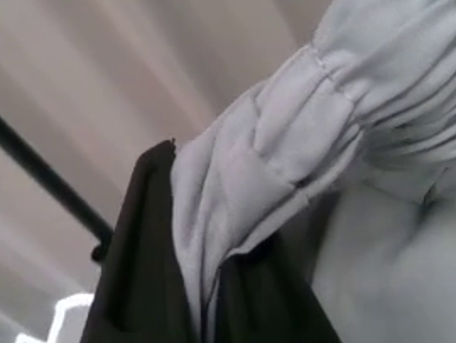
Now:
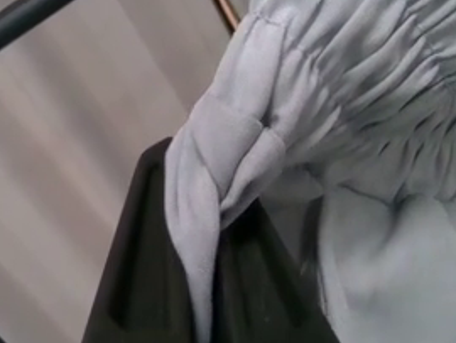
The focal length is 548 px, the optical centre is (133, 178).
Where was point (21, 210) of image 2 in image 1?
[48, 40]
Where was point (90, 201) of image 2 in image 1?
[121, 33]
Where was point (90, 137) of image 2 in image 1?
out of view
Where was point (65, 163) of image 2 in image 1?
out of view
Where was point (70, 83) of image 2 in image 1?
out of view
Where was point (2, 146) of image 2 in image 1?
out of view
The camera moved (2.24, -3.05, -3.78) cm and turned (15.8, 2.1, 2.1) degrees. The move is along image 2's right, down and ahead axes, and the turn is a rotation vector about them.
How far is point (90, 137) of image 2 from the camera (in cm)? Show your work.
In image 1: out of view, so can't triangulate
Estimated depth ≈ 115.1 cm
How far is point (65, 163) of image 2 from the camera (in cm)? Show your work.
In image 1: out of view, so can't triangulate
Estimated depth ≈ 116.2 cm
